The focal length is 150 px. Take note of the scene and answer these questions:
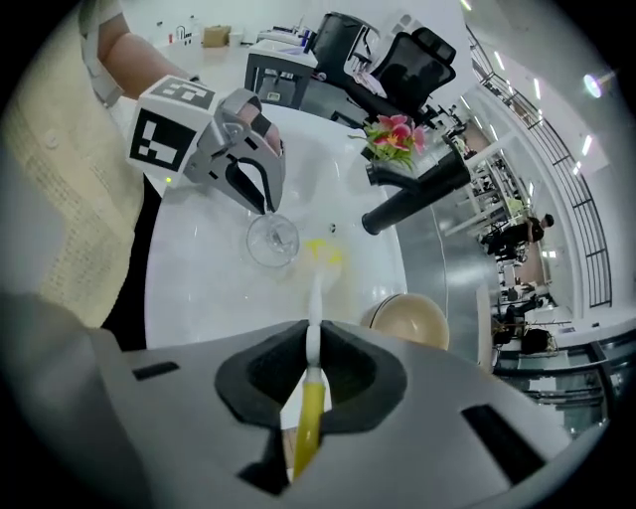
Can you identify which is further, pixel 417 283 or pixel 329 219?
pixel 417 283

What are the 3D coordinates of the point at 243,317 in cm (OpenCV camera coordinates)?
(-9.4, 8.9, 17.4)

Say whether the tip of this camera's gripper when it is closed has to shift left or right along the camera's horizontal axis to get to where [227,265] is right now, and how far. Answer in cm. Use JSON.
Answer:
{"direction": "left", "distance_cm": 11.3}

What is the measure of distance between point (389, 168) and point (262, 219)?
18.1 centimetres

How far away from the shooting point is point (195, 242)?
16.7cm

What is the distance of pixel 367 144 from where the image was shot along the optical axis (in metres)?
0.226

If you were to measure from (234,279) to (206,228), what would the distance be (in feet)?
0.266

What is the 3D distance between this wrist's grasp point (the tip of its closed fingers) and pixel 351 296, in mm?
137

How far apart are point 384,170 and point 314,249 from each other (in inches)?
5.86

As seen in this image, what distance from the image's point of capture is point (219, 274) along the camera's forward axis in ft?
0.574

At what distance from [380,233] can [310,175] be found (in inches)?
6.81

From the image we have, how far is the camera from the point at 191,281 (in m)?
0.154

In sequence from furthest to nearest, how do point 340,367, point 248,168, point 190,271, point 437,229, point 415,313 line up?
point 437,229 → point 248,168 → point 415,313 → point 190,271 → point 340,367

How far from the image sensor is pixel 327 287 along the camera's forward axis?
8.85 inches

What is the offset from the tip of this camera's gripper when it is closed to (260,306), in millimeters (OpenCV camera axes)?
(-68, 24, 81)

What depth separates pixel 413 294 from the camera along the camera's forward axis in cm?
17.8

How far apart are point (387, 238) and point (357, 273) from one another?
3.83 inches

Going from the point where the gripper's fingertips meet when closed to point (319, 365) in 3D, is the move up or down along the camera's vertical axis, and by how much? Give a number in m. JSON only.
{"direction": "down", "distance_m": 0.030}

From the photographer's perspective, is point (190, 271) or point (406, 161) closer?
point (190, 271)

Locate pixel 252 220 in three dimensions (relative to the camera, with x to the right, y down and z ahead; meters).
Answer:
(-0.095, -0.043, 0.213)

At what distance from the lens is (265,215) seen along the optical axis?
8.69 inches

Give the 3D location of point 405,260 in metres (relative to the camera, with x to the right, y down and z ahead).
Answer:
(0.757, 0.099, 1.162)

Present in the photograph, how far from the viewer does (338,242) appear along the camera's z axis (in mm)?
252

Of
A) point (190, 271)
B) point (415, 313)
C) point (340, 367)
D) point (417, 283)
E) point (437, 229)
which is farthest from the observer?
point (437, 229)

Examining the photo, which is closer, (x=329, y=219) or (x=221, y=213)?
(x=221, y=213)

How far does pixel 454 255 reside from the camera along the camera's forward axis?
4.655 ft

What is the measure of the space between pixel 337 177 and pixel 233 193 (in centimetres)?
19.9
